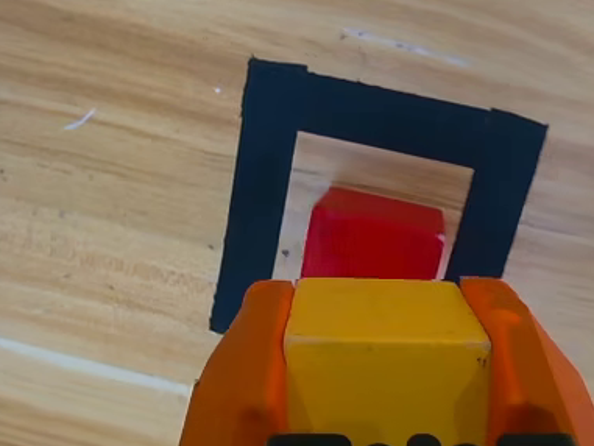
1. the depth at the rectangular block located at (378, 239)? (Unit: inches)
7.0
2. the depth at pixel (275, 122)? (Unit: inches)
8.5
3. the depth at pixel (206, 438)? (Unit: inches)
3.8
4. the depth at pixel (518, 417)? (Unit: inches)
3.8
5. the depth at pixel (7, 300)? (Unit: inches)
10.1
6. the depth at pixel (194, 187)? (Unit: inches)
9.0
